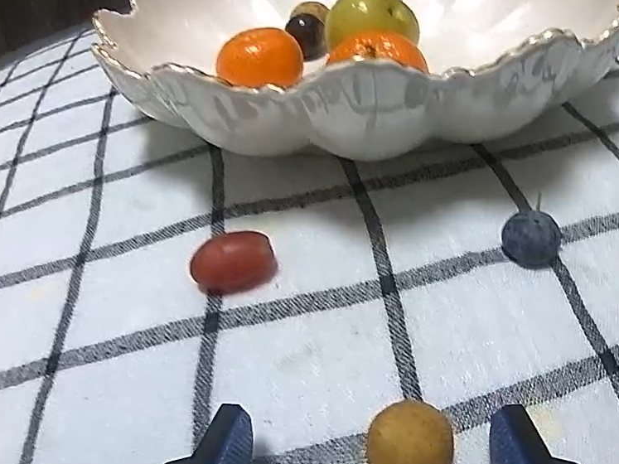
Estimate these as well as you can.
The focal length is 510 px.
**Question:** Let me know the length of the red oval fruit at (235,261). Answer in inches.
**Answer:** 1.1 inches

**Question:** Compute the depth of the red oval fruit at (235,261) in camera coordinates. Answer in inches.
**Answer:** 6.5 inches

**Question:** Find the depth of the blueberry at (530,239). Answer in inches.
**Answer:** 6.5 inches

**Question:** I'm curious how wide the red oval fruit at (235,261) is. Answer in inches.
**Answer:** 0.8 inches

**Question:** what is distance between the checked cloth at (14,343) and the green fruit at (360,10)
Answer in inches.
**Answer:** 8.3 inches

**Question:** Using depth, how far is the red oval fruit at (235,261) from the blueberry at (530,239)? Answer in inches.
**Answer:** 3.9 inches

